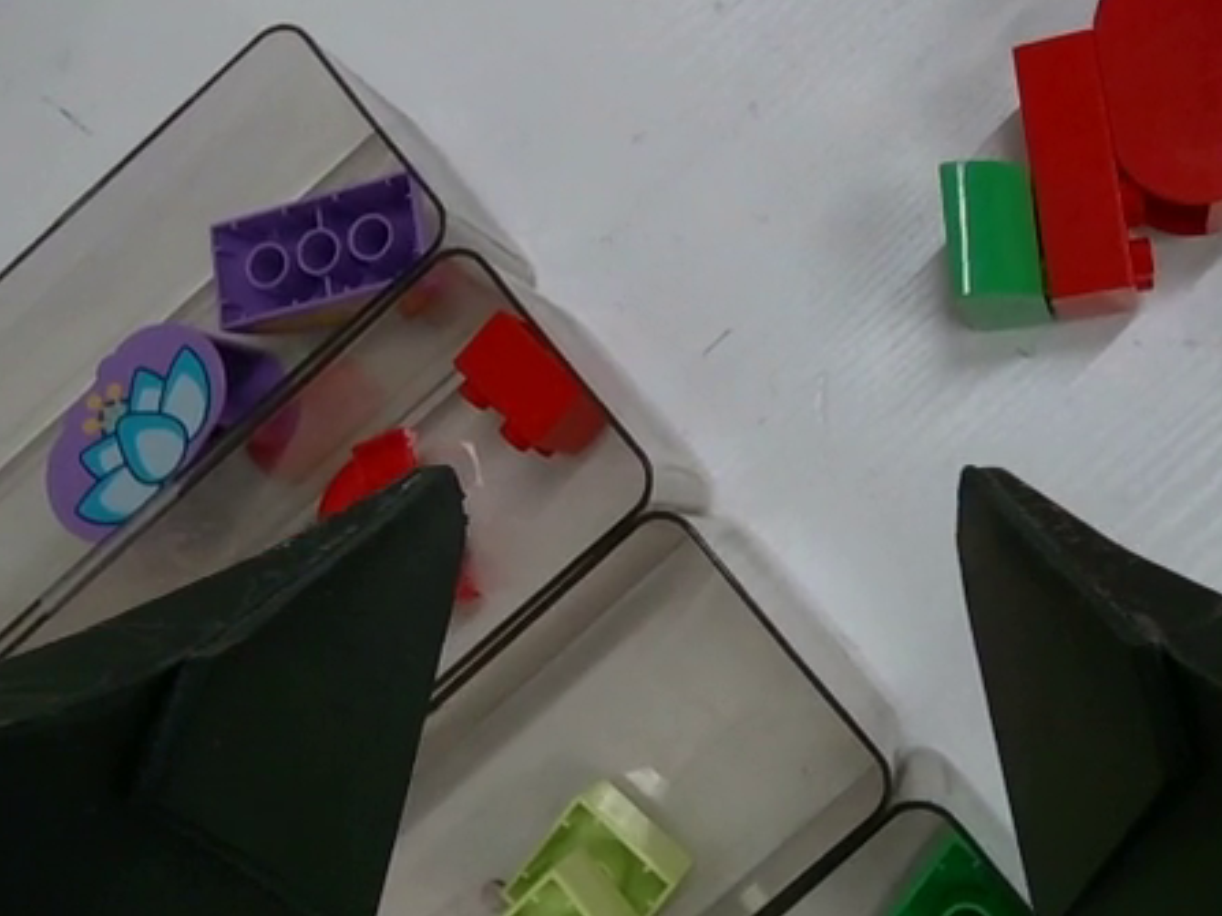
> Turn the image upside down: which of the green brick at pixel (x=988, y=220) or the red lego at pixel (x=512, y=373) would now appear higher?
the red lego
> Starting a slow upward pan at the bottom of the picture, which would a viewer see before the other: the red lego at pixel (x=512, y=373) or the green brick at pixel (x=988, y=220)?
the red lego
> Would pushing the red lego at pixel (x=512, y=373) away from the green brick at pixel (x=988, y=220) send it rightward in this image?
no
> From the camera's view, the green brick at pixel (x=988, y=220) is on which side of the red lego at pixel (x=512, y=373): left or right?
right
